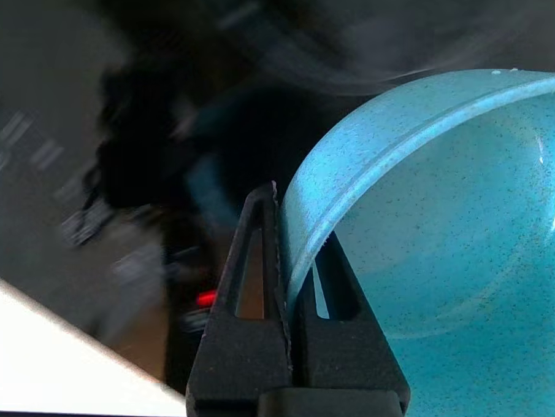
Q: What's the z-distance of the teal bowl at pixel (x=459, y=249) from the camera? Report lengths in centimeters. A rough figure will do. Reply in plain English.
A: From the lens, the teal bowl at pixel (x=459, y=249) is about 16 cm away.
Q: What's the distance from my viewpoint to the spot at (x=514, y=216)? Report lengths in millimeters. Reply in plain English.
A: From where the picture was taken, the spot at (x=514, y=216) is about 158 mm away.
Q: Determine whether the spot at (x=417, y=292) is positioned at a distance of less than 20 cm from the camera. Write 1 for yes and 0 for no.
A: 1
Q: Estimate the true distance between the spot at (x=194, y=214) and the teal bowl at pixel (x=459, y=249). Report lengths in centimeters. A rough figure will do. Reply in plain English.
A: The 3D distance between the spot at (x=194, y=214) and the teal bowl at pixel (x=459, y=249) comes to 12 cm.
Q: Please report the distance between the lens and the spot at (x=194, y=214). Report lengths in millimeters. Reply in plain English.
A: From the viewpoint of this photo, the spot at (x=194, y=214) is 193 mm away.
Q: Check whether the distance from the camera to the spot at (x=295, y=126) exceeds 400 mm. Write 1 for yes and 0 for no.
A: 0
